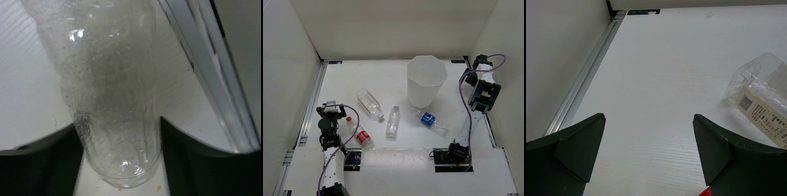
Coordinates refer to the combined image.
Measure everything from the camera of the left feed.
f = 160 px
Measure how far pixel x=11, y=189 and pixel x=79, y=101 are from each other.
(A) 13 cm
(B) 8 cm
(B) 8 cm
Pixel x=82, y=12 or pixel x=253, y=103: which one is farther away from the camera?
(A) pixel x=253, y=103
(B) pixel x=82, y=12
(A) pixel x=253, y=103
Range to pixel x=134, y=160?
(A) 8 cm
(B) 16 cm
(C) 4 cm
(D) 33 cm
(B) 16 cm
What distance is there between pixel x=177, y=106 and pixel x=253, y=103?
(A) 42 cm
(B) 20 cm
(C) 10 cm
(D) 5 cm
(C) 10 cm
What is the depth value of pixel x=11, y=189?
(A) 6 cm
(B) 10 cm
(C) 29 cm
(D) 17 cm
(A) 6 cm
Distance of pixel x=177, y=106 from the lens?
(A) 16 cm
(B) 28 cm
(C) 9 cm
(A) 16 cm
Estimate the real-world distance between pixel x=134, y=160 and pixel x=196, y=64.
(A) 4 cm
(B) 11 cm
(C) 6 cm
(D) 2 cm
(B) 11 cm
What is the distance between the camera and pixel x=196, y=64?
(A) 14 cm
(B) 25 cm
(A) 14 cm
